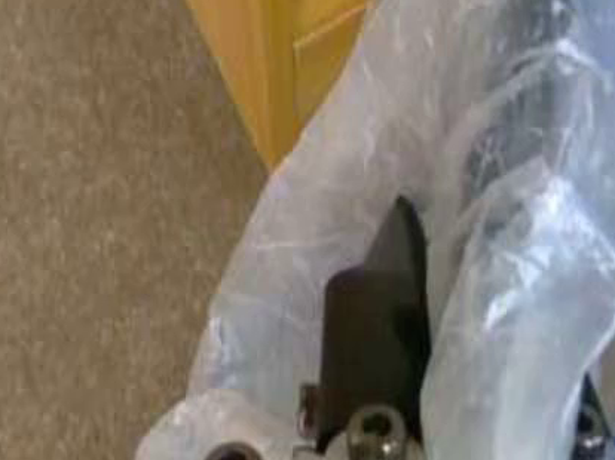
lens-to-point at (88, 207) distance (millimetres): 419
nearer item, the point at (150, 374) vs the point at (52, 77): point at (150, 374)
estimated depth of the point at (113, 242) (millimetres): 411
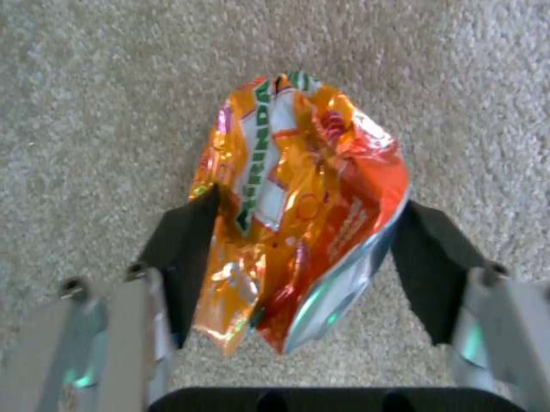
lens-to-point at (171, 248) distance (millimetres): 84
nearer item, the point at (107, 126) vs the point at (245, 249): point at (245, 249)
estimated depth of the point at (466, 175) (millimetres): 135
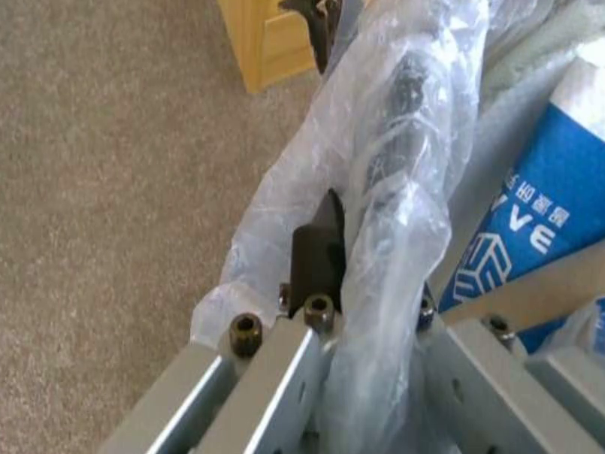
lens-to-point at (546, 315) distance (millimetres): 137
nearer item, the point at (258, 374) vs the point at (162, 94): point at (258, 374)
estimated depth of the point at (561, 447) (millimetres): 62
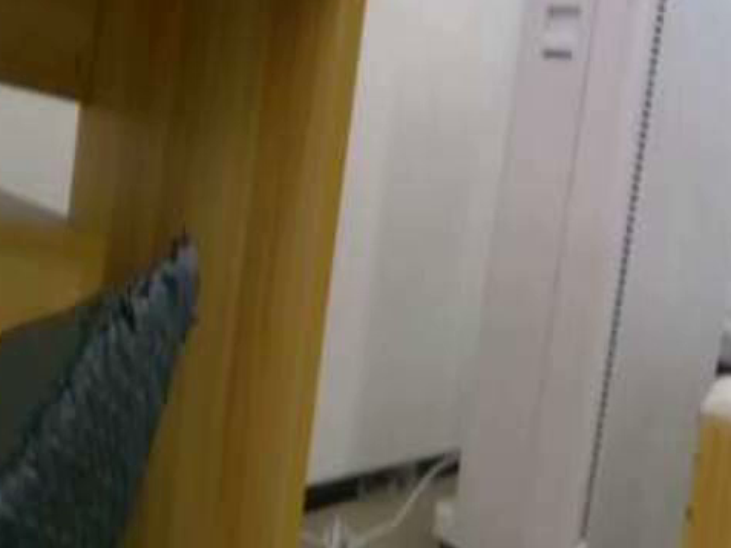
lens-to-point at (645, 501) distance (millimetres): 1281
nearer item, the point at (363, 380) vs the point at (711, 92): point at (711, 92)
estimated depth of the point at (394, 502) (millimetres): 1670
